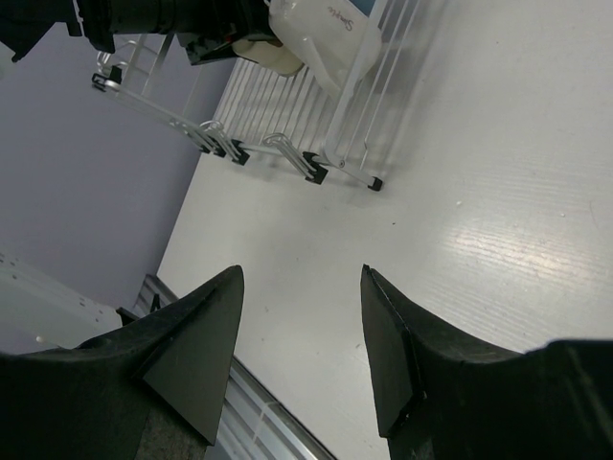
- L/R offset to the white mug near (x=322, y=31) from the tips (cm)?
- right 1.1 centimeters
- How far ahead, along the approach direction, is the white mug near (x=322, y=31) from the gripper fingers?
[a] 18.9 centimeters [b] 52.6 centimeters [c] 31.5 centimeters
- c
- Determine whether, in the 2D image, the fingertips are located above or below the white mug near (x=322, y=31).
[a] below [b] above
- a
